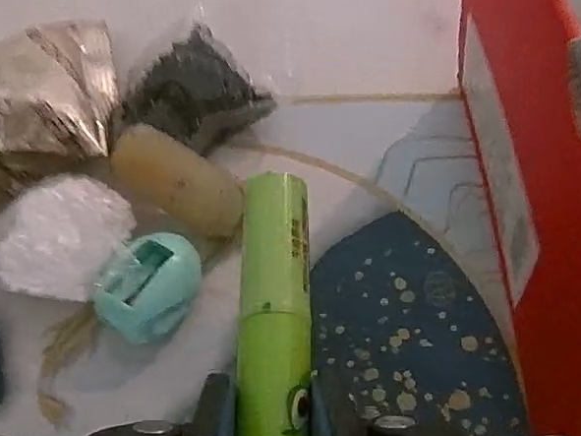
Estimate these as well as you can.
Suppose the teal round case at column 148, row 287 gets nudged to the right in the picture; would it end up more centred?
Answer: Yes.
To centre the red open box at column 564, row 189 in a zoomed-in view, which direction should the view window pan, right or left?
Answer: Right.
